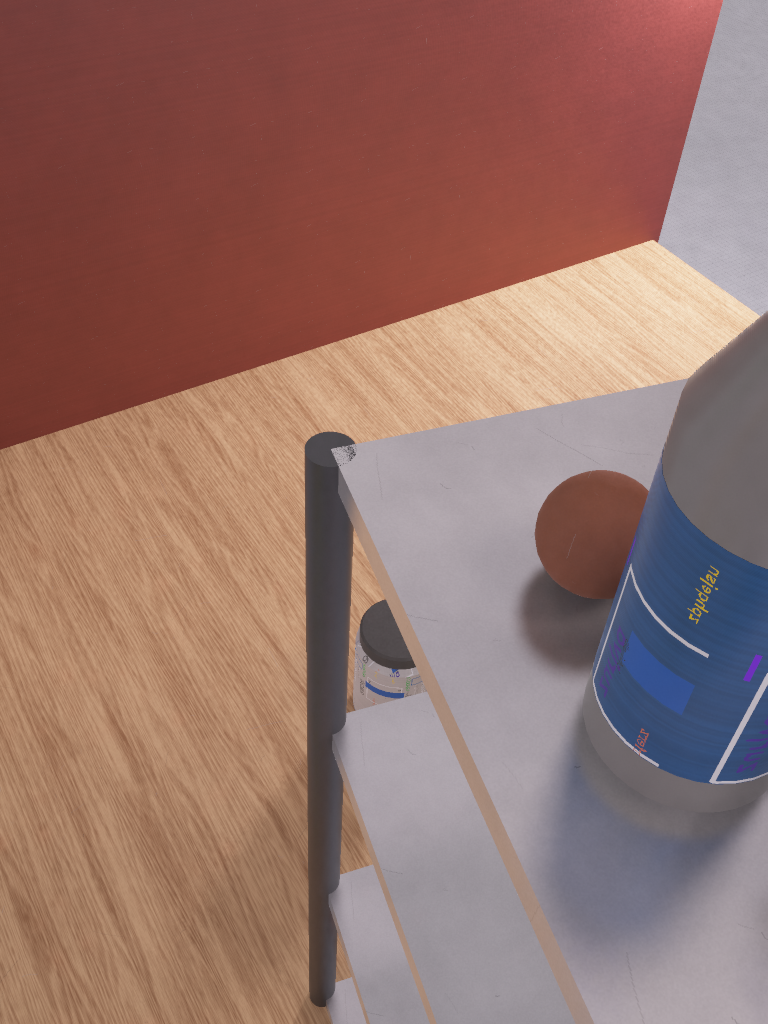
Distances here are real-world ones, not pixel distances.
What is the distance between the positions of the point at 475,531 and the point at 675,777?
0.109 meters

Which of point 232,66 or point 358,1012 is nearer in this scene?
point 358,1012

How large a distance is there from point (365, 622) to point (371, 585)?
0.568 feet

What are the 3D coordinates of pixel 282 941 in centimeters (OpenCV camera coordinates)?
(-7.6, 32.3, 78.0)

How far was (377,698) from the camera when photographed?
2.857 feet

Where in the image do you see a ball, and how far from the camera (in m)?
(589, 531), 0.302 m

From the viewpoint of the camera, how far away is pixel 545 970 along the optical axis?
1.372ft

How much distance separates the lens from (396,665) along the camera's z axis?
2.742ft

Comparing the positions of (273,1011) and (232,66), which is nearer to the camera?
(273,1011)

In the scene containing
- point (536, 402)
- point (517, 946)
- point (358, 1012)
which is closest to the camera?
point (517, 946)

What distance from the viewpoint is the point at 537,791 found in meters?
0.280

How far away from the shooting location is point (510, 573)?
1.096ft

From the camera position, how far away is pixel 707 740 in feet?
0.835

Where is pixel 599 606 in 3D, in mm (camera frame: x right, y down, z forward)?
(68, 30, 326)

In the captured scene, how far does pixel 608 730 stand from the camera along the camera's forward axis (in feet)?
0.917

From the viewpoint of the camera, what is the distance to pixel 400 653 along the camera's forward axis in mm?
835

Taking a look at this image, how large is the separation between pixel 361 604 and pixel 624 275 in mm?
698

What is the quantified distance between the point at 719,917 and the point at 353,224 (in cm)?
104.0
